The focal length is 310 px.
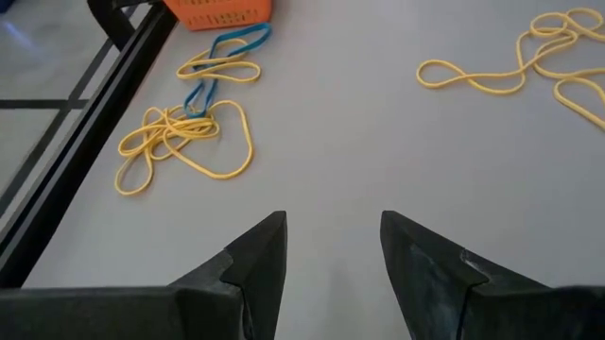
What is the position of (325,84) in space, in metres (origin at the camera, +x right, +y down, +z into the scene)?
(0.017, -0.075, 0.259)

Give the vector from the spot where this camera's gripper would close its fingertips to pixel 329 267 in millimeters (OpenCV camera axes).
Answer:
(4, 37, 71)

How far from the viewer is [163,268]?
0.195m

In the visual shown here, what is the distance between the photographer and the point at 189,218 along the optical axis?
0.212m

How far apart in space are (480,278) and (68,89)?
2223 millimetres

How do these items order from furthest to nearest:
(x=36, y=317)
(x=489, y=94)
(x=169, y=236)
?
(x=489, y=94) → (x=169, y=236) → (x=36, y=317)

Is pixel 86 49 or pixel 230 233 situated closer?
pixel 230 233

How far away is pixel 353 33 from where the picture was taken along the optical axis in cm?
28.8

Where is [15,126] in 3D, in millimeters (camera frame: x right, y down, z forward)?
(-1562, -255, 1633)

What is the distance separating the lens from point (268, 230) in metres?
0.087

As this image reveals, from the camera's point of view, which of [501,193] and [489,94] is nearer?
[501,193]

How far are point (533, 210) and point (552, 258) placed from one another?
2.9 cm

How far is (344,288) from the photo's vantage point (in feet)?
0.570

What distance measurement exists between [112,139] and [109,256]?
0.106 metres

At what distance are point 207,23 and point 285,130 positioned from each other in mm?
169

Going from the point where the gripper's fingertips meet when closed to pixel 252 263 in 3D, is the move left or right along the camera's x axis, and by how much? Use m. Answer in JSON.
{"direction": "left", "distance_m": 0.022}

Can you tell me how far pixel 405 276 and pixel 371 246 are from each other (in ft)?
0.331

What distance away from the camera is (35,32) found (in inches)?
83.23

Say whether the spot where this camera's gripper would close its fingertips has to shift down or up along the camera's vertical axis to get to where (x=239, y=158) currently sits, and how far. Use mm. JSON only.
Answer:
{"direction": "up", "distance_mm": 30}

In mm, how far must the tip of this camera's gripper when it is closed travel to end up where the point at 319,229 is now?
86

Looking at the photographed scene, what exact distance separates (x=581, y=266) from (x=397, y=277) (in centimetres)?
14.1

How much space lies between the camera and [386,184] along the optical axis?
203 mm

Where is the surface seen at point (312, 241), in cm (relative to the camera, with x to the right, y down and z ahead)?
(0.4, 4.2, 19.1)

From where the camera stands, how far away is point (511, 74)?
9.13 inches

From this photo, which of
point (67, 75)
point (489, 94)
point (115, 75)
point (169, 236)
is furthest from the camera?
point (67, 75)

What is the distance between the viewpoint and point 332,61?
0.272 metres

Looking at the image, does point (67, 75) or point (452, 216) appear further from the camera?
point (67, 75)
